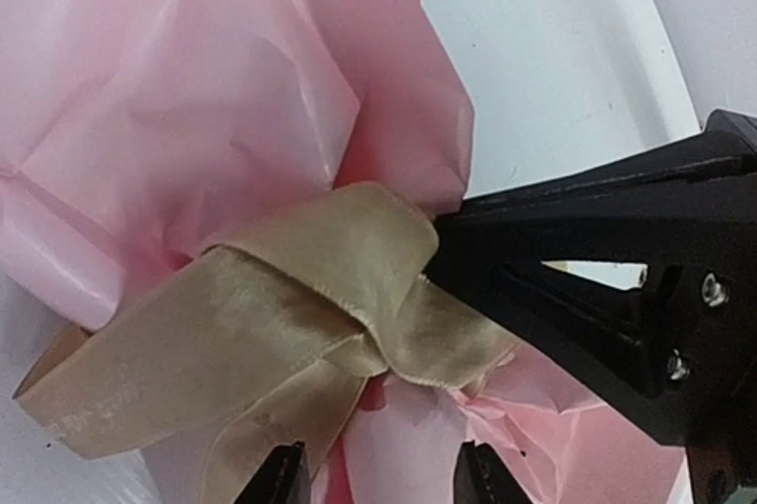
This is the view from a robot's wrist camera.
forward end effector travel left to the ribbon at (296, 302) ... 1.6 centimetres
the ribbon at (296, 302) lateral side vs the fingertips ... left
